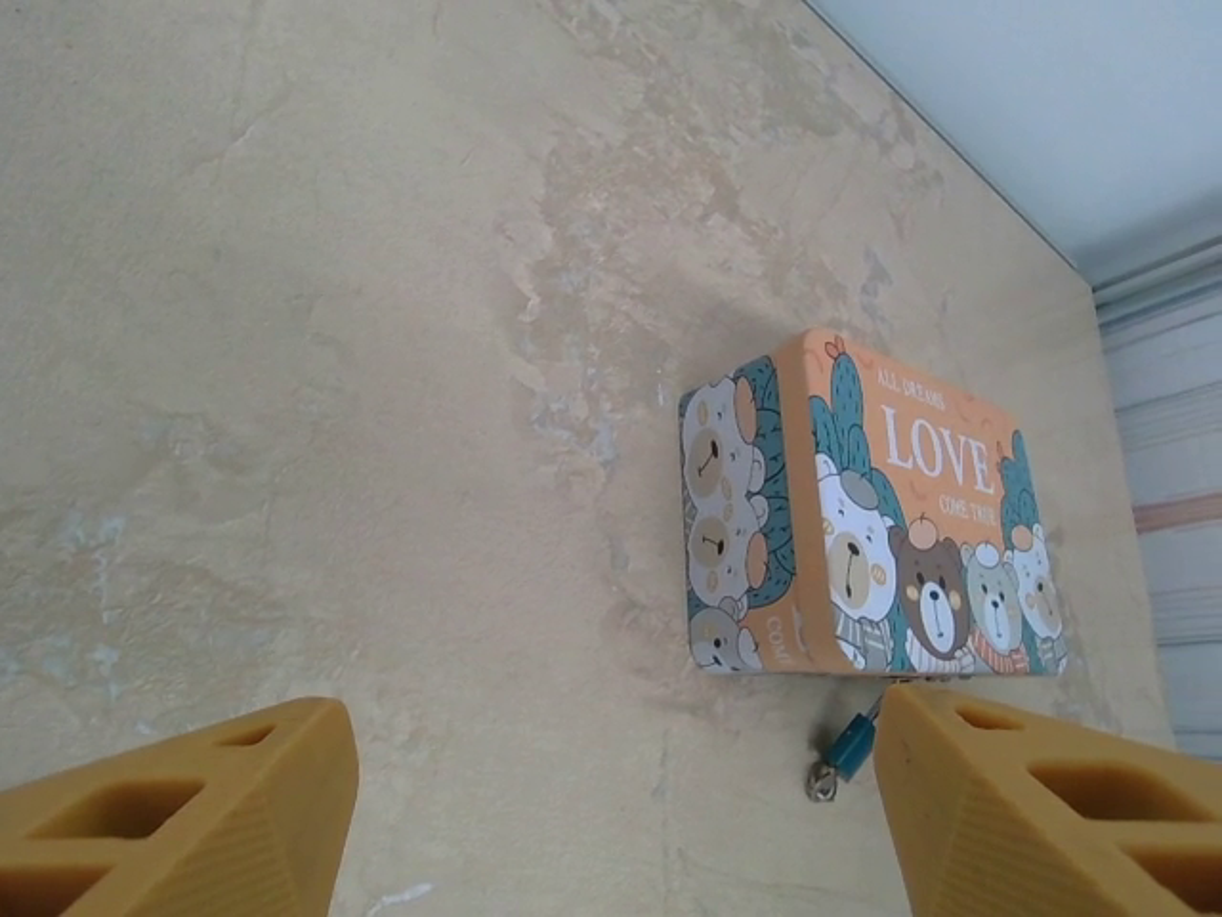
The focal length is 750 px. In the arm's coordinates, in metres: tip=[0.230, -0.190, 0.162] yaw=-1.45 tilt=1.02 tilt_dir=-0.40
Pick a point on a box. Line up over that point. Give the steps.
Box: at (863, 530)
Going straight down, the gripper lands at: (265, 734)
Gap right in the image ≈ 0.173 m
Gap up in the image ≈ 0.072 m
Image right, in the arm's axes = (cos(yaw), sin(yaw)) = (cos(-1.45), sin(-1.45)) = (0.121, -0.993)
Image up, in the arm's axes = (-sin(yaw), cos(yaw)) = (0.993, 0.121)
Move = gap right * image right + gap up * image up = 0.173 * (0.121, -0.993) + 0.072 * (0.993, 0.121) = (0.092, -0.163) m
New position = tip + move = (0.230, -0.190) + (0.092, -0.163) = (0.322, -0.353) m
Length of the move = sqrt(0.092^2 + (-0.163)^2) = 0.187 m
Lined up to begin with (within 0.02 m)? 0.187 >= 0.02, so no
